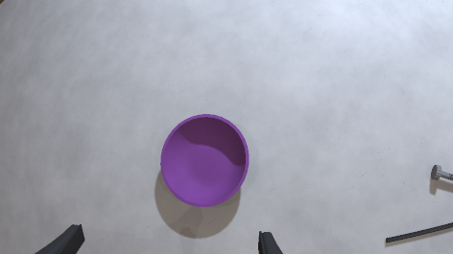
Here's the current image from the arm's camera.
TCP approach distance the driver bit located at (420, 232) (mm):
57
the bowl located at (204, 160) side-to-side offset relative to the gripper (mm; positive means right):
+14
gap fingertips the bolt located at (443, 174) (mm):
251
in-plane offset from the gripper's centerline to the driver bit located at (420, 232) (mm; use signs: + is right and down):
[+220, +44]
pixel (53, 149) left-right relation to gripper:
left
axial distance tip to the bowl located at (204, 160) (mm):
138
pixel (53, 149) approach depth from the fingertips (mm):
203
